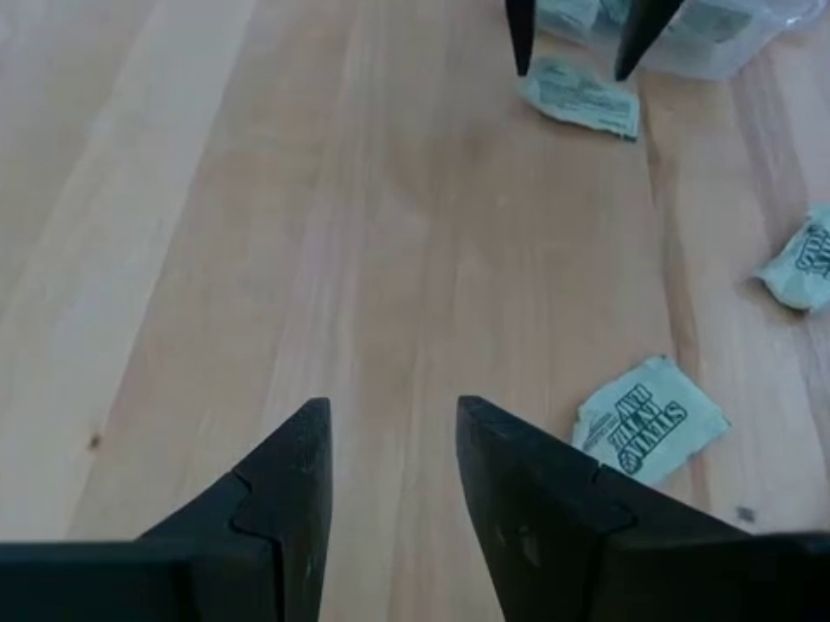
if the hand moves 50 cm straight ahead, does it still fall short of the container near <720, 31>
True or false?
False.
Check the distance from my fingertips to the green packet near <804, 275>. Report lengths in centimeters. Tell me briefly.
Something like 19.8 cm.
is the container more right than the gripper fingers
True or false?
True.
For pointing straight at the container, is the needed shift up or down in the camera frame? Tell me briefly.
It's up.
